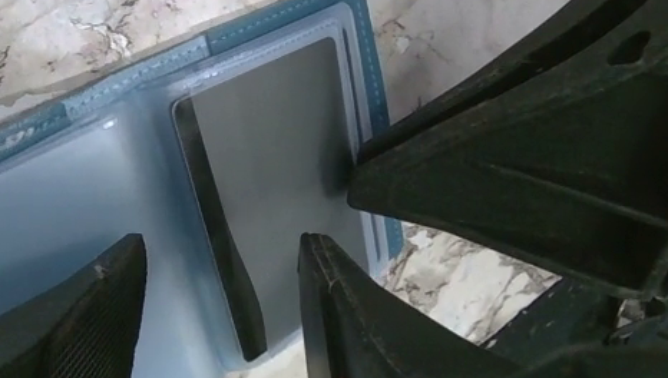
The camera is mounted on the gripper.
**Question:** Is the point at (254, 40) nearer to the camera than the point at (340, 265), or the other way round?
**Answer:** point at (340, 265)

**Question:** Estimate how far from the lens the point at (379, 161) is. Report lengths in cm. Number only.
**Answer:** 17.8

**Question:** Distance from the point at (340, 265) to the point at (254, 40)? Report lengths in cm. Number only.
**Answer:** 7.8

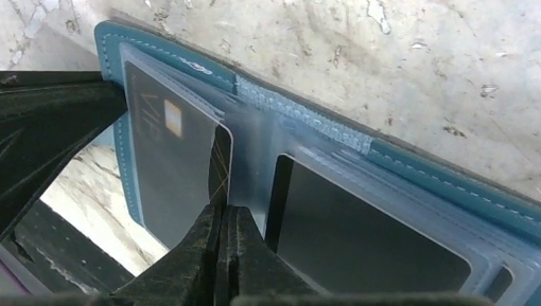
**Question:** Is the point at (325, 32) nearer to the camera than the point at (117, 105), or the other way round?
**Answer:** point at (325, 32)

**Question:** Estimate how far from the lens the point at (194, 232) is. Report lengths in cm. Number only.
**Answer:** 11.5

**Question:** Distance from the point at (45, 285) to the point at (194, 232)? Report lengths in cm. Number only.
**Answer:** 33.4

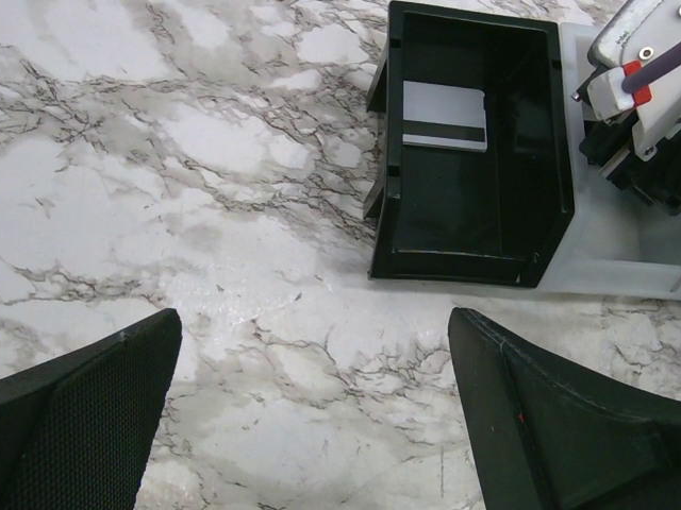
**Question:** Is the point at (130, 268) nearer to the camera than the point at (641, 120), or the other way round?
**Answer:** point at (641, 120)

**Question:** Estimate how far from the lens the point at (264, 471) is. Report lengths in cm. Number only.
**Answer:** 30.0

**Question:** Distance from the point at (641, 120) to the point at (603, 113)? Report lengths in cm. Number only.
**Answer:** 2.4

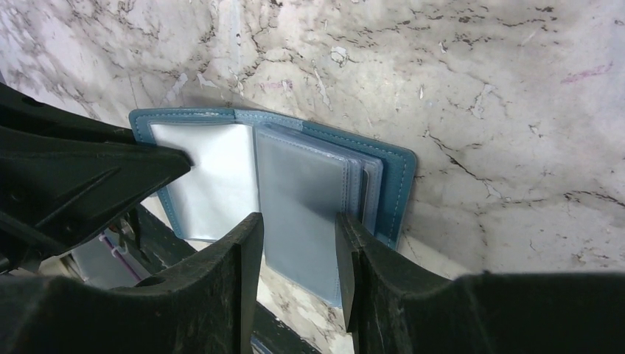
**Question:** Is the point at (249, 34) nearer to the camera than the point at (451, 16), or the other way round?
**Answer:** point at (451, 16)

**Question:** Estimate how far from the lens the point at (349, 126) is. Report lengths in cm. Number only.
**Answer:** 14.4

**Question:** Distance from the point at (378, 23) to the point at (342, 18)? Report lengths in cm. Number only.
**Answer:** 1.6

